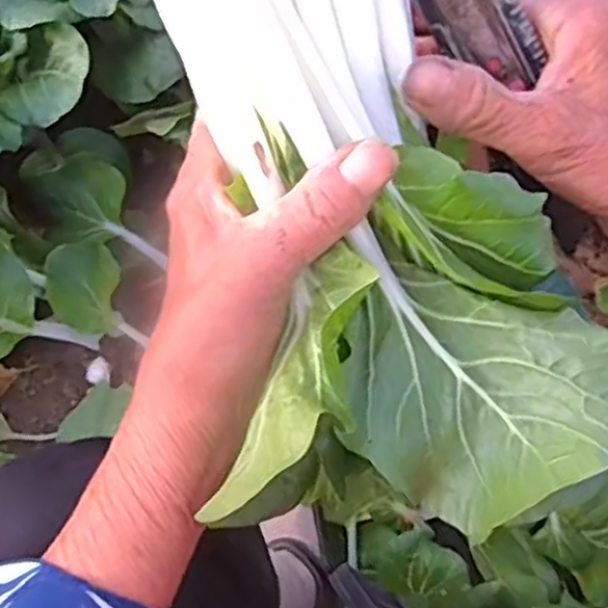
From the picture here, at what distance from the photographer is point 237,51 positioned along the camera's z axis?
0.771 ft

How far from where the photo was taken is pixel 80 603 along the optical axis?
244mm

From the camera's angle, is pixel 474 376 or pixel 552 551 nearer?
pixel 474 376

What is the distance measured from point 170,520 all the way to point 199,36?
0.16 meters

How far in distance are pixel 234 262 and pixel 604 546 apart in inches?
21.95

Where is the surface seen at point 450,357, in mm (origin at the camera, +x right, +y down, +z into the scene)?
(48, 18, 250)

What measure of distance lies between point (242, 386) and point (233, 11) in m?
0.12

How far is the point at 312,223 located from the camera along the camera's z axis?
9.26 inches

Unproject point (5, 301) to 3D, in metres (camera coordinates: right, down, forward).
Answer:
(-0.265, -0.002, 0.647)

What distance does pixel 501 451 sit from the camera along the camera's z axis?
9.48 inches

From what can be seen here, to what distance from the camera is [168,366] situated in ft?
0.82

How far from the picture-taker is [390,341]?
0.25 m

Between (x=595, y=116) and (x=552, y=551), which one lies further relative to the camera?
(x=552, y=551)

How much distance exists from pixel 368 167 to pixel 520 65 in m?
0.09

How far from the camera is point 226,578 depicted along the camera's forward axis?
1.412 ft

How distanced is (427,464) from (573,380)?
5.3 centimetres

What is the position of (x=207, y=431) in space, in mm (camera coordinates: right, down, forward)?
(-34, 44, 255)

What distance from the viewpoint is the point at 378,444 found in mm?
236

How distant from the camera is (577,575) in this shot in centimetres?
68.6

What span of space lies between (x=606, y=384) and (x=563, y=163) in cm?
8.0

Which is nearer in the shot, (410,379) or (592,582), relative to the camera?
(410,379)
